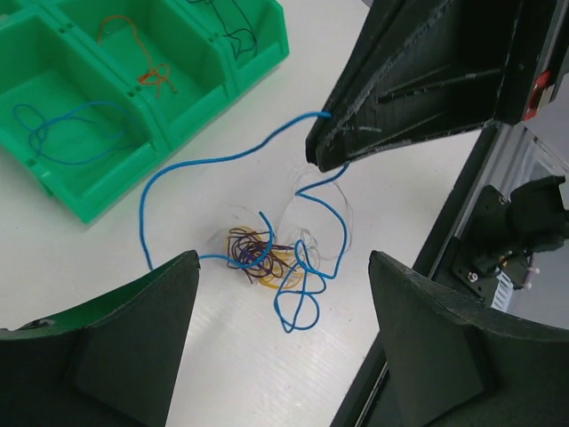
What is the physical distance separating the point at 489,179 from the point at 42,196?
0.667m

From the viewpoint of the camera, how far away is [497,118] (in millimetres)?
152

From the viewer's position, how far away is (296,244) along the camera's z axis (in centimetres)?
44.3

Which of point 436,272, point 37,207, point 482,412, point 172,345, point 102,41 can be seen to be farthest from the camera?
point 436,272

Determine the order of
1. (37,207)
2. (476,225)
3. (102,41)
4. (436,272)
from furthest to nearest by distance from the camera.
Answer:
(476,225) > (436,272) > (102,41) > (37,207)

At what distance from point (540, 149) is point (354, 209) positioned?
0.481 meters

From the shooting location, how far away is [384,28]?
0.135m

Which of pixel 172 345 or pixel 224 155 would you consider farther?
pixel 224 155

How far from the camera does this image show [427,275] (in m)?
0.504

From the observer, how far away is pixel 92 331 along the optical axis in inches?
2.76

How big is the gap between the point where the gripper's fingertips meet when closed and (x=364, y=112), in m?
0.069

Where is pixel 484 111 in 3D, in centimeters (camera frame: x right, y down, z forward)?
(8.7, -4.7, 15.3)

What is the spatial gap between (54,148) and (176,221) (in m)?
0.151

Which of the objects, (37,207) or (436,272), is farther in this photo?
(436,272)

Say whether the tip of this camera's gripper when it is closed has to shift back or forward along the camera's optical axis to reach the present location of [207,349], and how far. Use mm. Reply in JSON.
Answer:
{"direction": "forward", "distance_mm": 220}

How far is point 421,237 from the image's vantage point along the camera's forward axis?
51.8cm

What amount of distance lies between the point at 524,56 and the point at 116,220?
37.8cm

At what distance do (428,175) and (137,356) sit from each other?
1.826 ft

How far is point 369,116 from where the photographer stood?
0.143m

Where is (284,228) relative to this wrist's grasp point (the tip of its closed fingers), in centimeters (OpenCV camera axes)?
(0.0, -0.6, 29.7)

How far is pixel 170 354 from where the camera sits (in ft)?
0.378

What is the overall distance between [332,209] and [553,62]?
35.1cm

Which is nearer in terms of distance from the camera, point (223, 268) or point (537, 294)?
point (223, 268)

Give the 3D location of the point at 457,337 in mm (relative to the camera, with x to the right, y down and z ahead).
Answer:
(37, 25, 74)

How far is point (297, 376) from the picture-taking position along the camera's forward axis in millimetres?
393

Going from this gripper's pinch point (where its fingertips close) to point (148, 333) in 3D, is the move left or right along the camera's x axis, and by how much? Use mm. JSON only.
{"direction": "left", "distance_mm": 37}

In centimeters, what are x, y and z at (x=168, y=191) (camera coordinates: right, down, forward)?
(-13.9, -3.2, 41.0)
